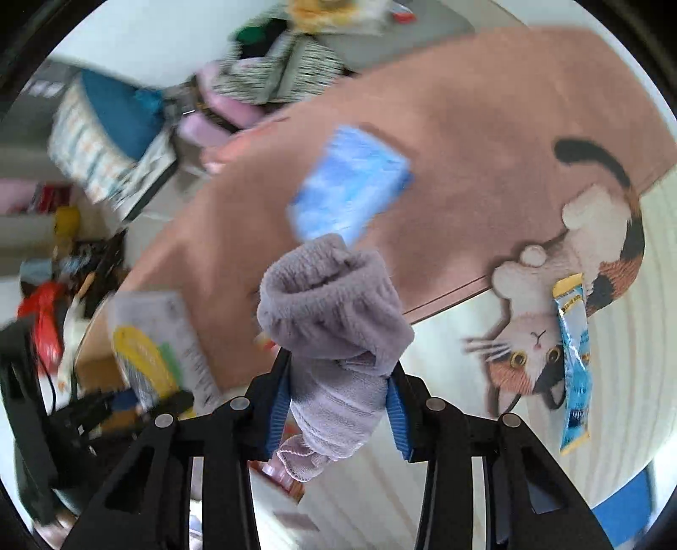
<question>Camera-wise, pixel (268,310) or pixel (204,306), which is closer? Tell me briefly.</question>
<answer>That would be pixel (268,310).</answer>
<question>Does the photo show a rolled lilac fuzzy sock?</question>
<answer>yes</answer>
